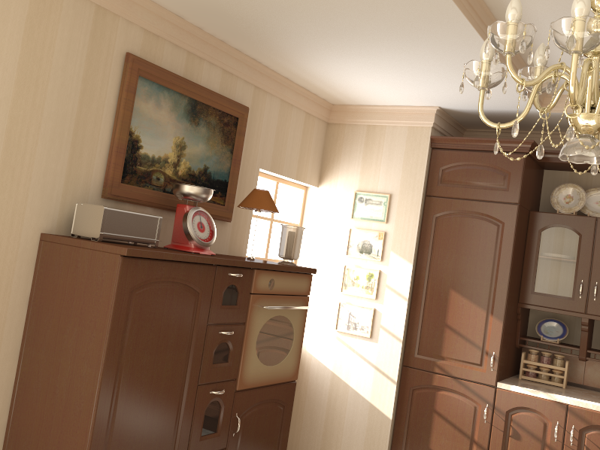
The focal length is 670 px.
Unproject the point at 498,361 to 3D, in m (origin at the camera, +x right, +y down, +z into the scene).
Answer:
(1.19, 0.82, 4.06)

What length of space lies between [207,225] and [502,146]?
201 cm

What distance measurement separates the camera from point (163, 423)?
9.42 ft

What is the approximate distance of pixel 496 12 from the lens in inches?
115

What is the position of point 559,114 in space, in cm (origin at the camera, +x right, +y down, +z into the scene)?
(160, -68, 410)

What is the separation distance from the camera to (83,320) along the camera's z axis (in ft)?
8.54

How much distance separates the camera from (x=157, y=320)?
2765mm

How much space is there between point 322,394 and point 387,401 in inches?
18.8

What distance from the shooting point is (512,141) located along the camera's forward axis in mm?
4120

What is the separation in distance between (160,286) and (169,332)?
22 centimetres

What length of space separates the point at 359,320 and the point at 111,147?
217cm

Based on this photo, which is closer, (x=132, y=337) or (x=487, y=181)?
(x=132, y=337)

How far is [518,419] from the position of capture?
397cm

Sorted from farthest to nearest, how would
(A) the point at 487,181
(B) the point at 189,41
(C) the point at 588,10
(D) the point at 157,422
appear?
(A) the point at 487,181, (B) the point at 189,41, (D) the point at 157,422, (C) the point at 588,10

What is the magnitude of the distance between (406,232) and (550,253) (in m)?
0.91

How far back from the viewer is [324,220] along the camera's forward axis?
4.72m

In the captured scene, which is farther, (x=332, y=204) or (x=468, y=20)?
(x=332, y=204)

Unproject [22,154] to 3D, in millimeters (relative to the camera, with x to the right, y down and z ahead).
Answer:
(-1119, -284, 2673)

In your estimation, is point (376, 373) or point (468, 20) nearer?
point (468, 20)

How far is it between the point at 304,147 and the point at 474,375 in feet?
6.01

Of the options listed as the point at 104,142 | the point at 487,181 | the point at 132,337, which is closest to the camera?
the point at 132,337

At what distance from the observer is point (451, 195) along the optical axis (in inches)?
170

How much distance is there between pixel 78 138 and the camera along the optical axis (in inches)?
114
